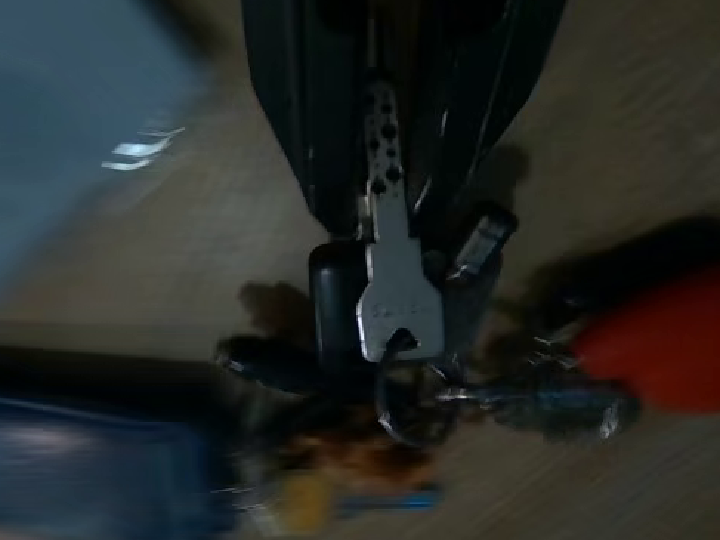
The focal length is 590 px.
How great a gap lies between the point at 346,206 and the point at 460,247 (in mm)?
26

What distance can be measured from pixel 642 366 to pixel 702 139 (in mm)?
45

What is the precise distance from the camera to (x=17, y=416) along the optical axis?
0.158 meters

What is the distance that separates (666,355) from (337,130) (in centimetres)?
8.2

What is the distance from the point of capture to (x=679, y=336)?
115mm

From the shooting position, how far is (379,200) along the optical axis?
9.5 centimetres

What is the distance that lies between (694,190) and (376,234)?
0.067m

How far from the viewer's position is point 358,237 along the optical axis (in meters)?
0.101

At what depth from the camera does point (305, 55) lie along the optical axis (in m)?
0.068

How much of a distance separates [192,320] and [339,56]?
0.320ft

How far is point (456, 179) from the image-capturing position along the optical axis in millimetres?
87

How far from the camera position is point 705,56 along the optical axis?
0.105 m

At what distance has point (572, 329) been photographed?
0.414ft

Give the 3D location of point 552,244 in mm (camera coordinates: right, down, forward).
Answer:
(41, -5, 127)

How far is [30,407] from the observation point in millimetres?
156

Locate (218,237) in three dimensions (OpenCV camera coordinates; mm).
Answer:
(-33, -8, 134)

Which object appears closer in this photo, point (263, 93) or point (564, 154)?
point (263, 93)

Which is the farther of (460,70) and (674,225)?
(674,225)

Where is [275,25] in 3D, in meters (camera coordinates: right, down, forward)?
(-0.010, -0.028, 0.067)

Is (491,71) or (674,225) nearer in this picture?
(491,71)

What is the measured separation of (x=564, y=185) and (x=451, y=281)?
0.032 m
